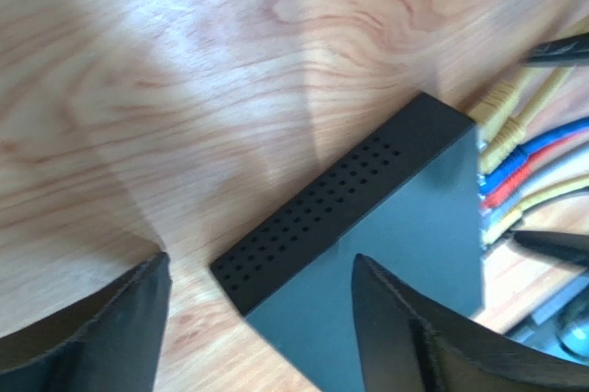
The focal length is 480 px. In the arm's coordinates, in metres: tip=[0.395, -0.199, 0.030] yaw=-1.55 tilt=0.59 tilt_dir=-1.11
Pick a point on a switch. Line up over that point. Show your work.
Switch: pixel (404, 212)
Spot straight below the gripper: (231, 233)
Offset right in the picture ≈ 0.056 m
Offset up in the picture ≈ 0.003 m
Picture right, in the arm's axes = (cos(yaw), sin(yaw)) = (cos(-1.55), sin(-1.55)) = (0.021, -1.000)
Picture up, in the arm's axes = (-sin(yaw), cos(yaw)) = (1.000, 0.021)
Move = offset right * picture right + offset up * picture up = 0.056 * (0.021, -1.000) + 0.003 * (1.000, 0.021) = (0.004, -0.056) m
New position = tip + move = (0.395, -0.199) + (0.004, -0.056) = (0.399, -0.255) m
Length of the move = sqrt(0.004^2 + (-0.056)^2) = 0.056 m
Lined up before the move (within 0.02 m)? 0.056 >= 0.02, so no
